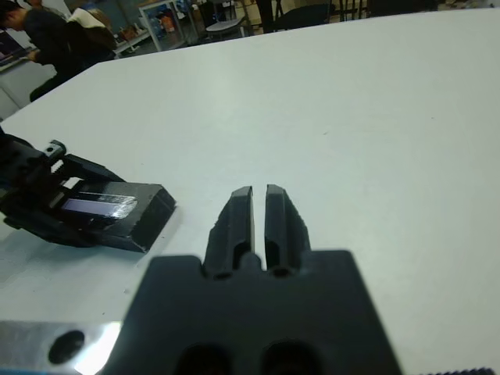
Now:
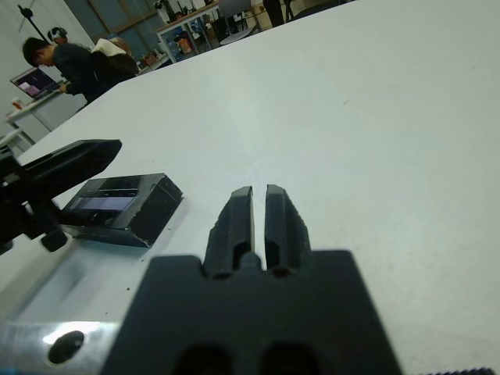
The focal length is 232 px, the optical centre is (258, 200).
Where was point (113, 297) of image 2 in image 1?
[112, 298]
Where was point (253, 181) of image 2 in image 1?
hidden
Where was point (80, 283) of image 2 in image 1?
[77, 282]
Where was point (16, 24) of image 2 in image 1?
out of view
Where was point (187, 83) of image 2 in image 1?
[175, 79]
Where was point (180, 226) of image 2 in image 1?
[175, 235]
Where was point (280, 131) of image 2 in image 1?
[268, 151]
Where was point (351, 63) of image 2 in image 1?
[334, 92]
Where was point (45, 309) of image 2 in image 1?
[41, 306]
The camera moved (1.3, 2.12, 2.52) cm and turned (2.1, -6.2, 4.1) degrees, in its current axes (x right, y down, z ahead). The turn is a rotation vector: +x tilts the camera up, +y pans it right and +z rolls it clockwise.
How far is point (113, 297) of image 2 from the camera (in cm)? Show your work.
In image 1: (112, 298)
Lens distortion: small
With the camera's turn undone = (112, 298) rotated by (-2.1, 6.2, -4.1) degrees = (150, 311)
Parallax in x = 150 − 113 = 37 px
Pixels from centre = 150 − 258 = -108 px
Depth = (focal length × move right − pixels from centre × move ahead) ÷ parallax = (232 × 1.3 − (-108) × 2.52) ÷ 37 = (301.6 − (-272.16)) ÷ 37 = 573.76 ÷ 37 = 15.5 cm
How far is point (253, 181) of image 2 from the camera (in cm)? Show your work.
In image 1: hidden, so can't triangulate
Estimated depth ≈ 18.5 cm
